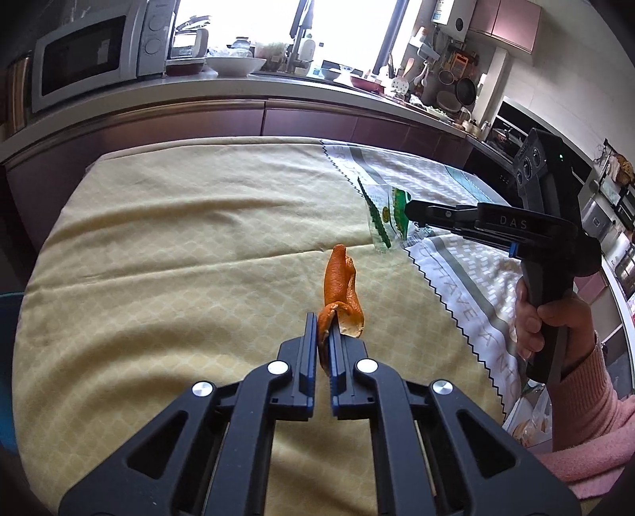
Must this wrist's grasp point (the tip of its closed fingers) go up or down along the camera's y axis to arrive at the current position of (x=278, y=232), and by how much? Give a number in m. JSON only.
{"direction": "up", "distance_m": 0.056}

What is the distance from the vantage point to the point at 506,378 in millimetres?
154

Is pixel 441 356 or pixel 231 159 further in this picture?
pixel 231 159

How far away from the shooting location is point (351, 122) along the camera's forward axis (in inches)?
28.27

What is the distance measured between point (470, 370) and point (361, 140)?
823 millimetres

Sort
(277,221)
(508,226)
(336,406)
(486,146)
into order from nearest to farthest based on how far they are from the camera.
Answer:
1. (336,406)
2. (508,226)
3. (277,221)
4. (486,146)

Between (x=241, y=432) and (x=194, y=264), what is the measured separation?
14.1 centimetres

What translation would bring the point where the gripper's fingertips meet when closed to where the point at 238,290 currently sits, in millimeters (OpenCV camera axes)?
(-56, -11, 28)

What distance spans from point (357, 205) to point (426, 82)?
69.86 inches

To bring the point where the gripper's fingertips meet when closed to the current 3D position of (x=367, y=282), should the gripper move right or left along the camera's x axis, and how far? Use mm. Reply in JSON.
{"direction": "right", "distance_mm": 39}

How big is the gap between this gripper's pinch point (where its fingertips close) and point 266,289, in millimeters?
53

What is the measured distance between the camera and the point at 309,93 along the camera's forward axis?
1.843 feet

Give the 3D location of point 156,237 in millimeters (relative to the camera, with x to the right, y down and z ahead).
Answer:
(-136, -15, 168)

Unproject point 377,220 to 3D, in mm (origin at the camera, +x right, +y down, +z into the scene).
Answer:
(43, -27, 177)

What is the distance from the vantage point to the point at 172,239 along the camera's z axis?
0.17m

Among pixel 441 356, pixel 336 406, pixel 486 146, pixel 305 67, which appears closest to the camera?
pixel 336 406

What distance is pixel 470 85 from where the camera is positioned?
1328 mm

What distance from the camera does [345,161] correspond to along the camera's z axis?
37.7cm

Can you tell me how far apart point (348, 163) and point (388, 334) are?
0.968 ft

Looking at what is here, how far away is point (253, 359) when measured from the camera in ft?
0.42

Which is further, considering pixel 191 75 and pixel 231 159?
pixel 191 75

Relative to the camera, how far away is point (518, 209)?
11.6 cm

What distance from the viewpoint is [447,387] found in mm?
61

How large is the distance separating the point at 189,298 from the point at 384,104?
886 mm

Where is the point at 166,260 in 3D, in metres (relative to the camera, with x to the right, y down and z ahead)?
(-0.116, 0.004, 0.156)

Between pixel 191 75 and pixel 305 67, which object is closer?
pixel 191 75

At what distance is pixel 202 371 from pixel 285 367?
0.07m
